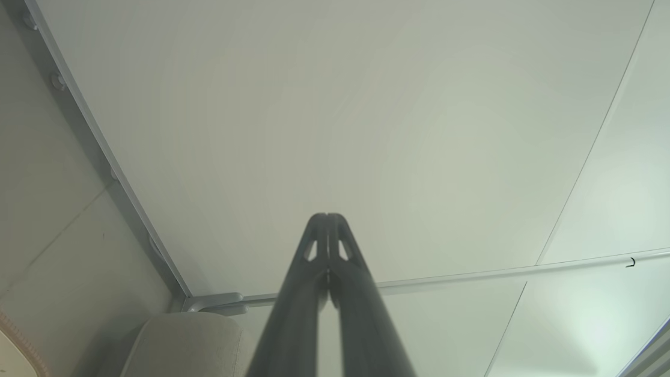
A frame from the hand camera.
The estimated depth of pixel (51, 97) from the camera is 0.62 m.
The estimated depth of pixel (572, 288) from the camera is 1.00 m.
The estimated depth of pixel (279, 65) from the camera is 0.59 m.
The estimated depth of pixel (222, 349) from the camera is 0.61 m.
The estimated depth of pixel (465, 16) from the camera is 0.57 m.
